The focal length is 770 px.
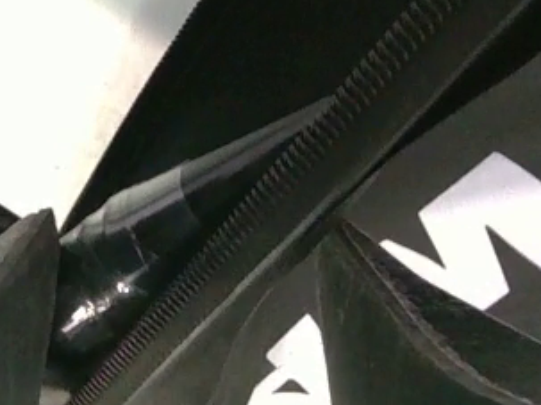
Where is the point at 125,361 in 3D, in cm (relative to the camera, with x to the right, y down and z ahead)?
(-2.9, 3.1, 15.1)

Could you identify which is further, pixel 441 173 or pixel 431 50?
pixel 441 173

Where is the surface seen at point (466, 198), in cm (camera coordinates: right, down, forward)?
(5.2, -0.1, 21.3)

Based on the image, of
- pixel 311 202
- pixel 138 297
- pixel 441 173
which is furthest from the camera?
pixel 441 173

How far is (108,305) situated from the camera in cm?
14.9

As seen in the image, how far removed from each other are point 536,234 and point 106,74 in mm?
129

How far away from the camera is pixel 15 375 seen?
11.5cm

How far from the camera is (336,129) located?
11.5 cm

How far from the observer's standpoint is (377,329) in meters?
0.108

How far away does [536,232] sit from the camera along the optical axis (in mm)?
217

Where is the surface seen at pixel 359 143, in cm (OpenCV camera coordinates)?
(1.3, -0.9, 11.5)

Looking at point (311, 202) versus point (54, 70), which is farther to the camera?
point (54, 70)

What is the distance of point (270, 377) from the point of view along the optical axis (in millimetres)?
251

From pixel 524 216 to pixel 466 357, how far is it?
5.42 inches

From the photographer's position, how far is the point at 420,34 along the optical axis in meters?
0.101

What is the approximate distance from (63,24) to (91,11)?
1.0cm

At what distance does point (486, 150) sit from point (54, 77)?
0.411ft

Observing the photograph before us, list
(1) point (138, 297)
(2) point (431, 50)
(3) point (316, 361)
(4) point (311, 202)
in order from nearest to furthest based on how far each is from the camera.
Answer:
(2) point (431, 50)
(4) point (311, 202)
(1) point (138, 297)
(3) point (316, 361)

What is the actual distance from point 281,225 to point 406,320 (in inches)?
1.39

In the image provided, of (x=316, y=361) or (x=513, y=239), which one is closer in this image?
(x=513, y=239)

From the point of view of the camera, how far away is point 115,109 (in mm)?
228

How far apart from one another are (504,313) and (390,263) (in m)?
0.123

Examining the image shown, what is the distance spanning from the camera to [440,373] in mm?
83
